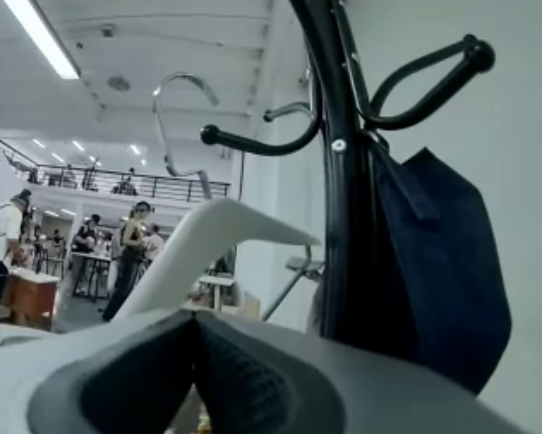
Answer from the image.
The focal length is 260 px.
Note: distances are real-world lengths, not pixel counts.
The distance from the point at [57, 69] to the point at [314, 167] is 214 centimetres.
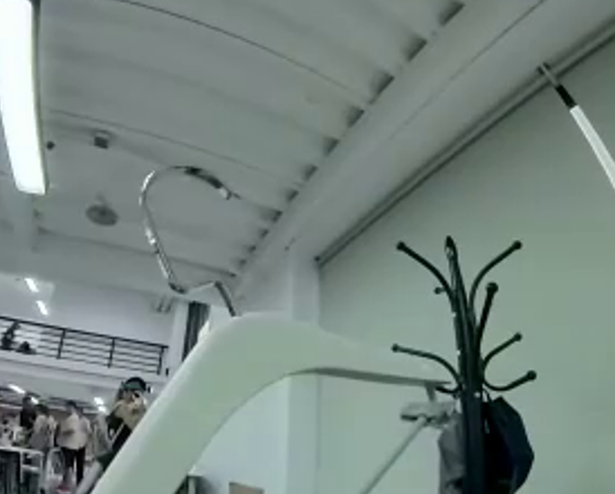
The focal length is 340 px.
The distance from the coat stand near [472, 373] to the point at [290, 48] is 165 centimetres.
